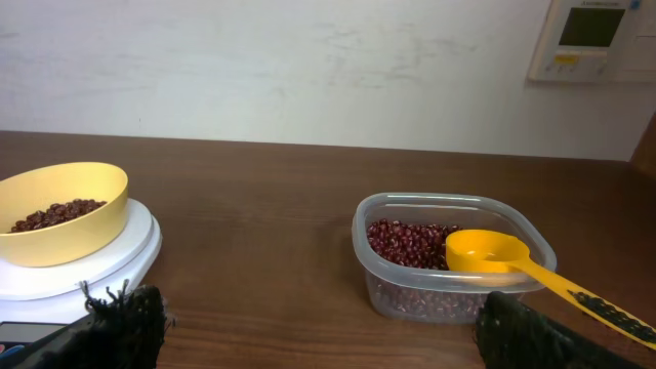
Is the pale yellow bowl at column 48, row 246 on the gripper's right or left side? left
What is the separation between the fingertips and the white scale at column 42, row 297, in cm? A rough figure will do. 29
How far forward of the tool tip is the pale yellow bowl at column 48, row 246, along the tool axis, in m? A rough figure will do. 0.14
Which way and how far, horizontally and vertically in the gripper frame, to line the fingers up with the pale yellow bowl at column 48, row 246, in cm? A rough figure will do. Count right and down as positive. (-22, 8)
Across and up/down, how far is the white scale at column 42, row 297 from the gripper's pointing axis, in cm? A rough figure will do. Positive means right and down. (-23, 12)
